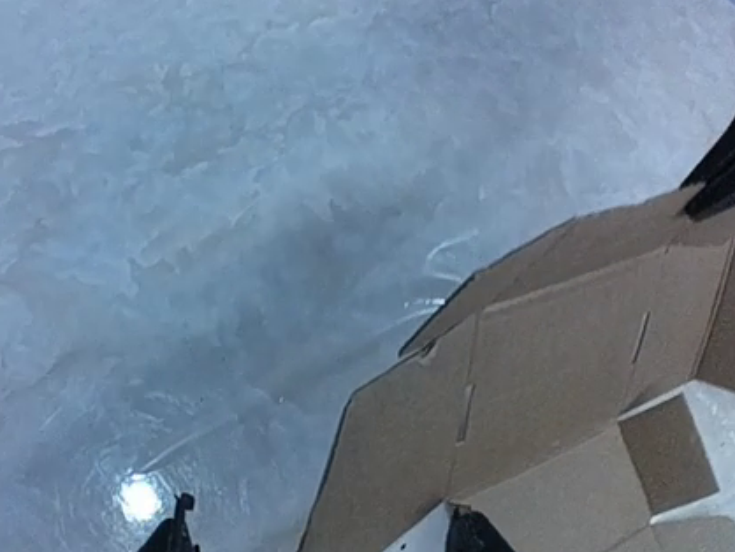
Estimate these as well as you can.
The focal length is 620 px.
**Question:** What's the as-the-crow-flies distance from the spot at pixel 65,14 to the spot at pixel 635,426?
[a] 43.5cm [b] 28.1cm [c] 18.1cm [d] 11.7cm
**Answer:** a

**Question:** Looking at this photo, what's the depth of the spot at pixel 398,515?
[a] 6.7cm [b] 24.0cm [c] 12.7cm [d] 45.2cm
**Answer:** b

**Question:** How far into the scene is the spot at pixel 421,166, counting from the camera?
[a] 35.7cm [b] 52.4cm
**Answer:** a

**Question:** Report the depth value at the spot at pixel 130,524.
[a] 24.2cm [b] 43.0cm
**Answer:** a

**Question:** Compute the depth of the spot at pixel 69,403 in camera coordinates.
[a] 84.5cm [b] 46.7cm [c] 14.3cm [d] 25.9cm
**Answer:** d

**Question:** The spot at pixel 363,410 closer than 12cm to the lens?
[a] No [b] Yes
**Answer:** a

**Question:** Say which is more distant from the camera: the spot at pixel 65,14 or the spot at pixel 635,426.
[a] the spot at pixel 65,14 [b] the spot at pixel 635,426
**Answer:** a

